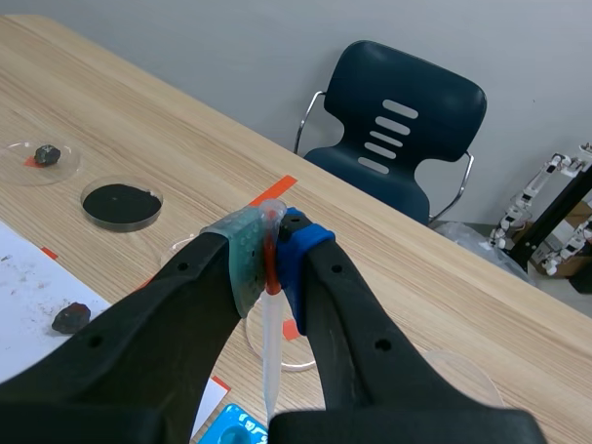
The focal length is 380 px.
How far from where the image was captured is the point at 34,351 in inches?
12.46

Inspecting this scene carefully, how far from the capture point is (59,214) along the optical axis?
0.42m

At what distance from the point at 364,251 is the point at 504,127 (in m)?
1.22

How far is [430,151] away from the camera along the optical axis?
44.78 inches

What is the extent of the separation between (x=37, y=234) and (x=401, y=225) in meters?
0.47

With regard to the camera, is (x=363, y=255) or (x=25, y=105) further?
(x=25, y=105)

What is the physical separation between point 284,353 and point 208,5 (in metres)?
1.00

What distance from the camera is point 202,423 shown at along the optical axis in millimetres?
310

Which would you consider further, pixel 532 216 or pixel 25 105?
pixel 532 216

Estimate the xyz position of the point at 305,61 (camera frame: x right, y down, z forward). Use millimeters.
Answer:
(30, -494, 1168)

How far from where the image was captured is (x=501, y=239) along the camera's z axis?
66.85 inches

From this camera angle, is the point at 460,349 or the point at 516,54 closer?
the point at 460,349

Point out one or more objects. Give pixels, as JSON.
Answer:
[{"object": "clear plastic pipette", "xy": [268, 335]}]

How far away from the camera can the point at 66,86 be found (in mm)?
611

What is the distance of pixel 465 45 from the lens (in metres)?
1.17

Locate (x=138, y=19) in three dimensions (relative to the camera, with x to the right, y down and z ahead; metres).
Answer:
(-0.433, -0.556, 1.038)

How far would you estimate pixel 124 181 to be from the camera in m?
0.49

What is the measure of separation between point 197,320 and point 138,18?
1.19 metres
